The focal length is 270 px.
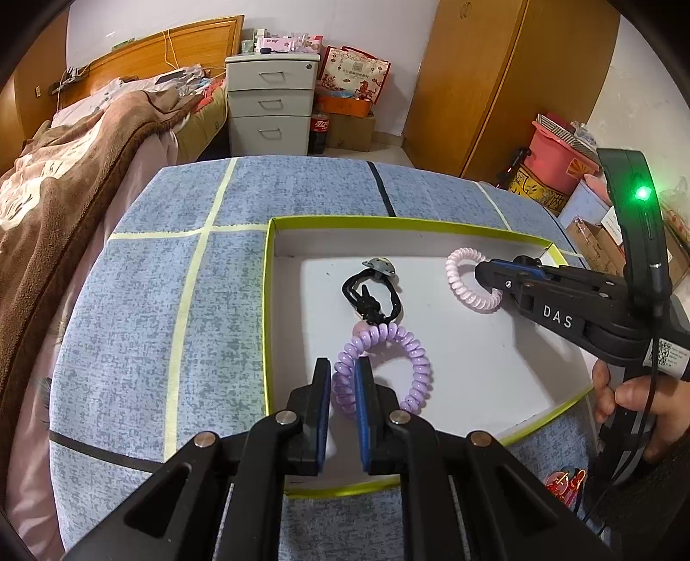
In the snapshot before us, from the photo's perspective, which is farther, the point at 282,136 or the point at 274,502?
the point at 282,136

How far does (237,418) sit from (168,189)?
22.6 centimetres

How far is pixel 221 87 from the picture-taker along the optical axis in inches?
32.37

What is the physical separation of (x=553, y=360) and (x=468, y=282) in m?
0.104

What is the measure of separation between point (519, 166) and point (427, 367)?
1117 millimetres

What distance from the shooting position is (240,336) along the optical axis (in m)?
0.142

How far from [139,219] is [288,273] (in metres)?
0.155

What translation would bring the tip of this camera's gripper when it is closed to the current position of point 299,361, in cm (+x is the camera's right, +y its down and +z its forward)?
(-2.2, -0.1, 0.8)

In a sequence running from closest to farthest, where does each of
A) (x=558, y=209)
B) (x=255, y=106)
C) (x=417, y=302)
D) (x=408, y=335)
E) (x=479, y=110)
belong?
(x=408, y=335)
(x=417, y=302)
(x=479, y=110)
(x=558, y=209)
(x=255, y=106)

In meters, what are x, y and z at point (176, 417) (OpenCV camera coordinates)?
(-0.085, 0.062, 0.108)

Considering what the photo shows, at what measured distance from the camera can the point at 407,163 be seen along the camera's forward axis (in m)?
1.415

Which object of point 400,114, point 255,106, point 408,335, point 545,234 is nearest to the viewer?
point 408,335

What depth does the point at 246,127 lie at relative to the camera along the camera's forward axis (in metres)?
0.974

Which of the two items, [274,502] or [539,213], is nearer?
[274,502]

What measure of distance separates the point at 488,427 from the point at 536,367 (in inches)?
2.80

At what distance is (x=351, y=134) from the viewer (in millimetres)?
1298

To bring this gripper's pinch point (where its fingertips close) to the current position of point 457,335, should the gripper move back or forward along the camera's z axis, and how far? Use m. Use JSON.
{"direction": "forward", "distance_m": 0.033}

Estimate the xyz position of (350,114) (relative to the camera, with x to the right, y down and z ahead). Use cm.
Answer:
(5.1, -99.0, 119.0)

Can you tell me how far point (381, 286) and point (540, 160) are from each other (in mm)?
1044

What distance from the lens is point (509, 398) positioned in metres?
0.141

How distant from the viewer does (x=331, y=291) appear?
0.169 metres

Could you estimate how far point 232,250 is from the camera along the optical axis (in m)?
0.177

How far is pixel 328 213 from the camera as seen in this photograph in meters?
0.215

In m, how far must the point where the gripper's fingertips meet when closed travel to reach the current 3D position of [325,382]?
0.032

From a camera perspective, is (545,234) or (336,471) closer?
(336,471)

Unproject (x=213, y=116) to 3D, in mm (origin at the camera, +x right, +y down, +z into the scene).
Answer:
(-508, -718, 783)

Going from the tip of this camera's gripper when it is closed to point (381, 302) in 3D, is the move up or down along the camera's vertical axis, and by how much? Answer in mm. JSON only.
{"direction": "up", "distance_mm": 32}
